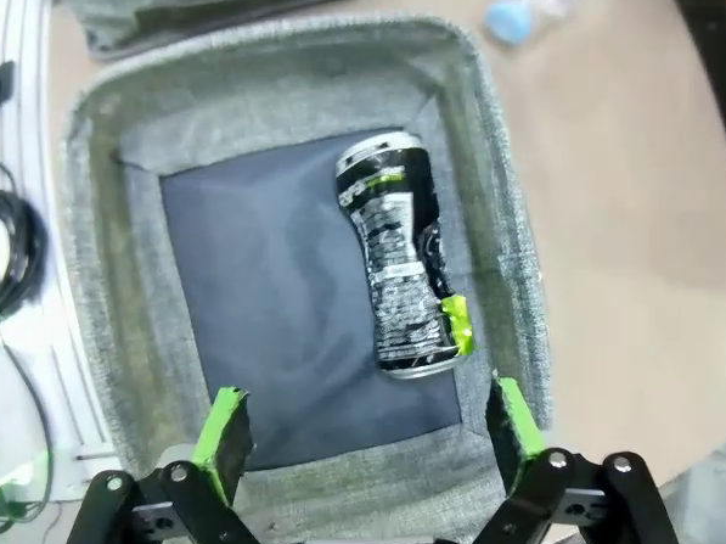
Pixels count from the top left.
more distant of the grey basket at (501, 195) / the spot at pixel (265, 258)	the spot at pixel (265, 258)
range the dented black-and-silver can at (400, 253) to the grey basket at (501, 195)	6.2 centimeters
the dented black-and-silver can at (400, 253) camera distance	23.5 centimeters
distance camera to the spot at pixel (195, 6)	22.4 centimeters
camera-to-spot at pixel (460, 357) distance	23.3 centimeters
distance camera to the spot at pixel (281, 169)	27.1 centimeters
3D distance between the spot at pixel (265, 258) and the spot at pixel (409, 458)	15.9 centimeters
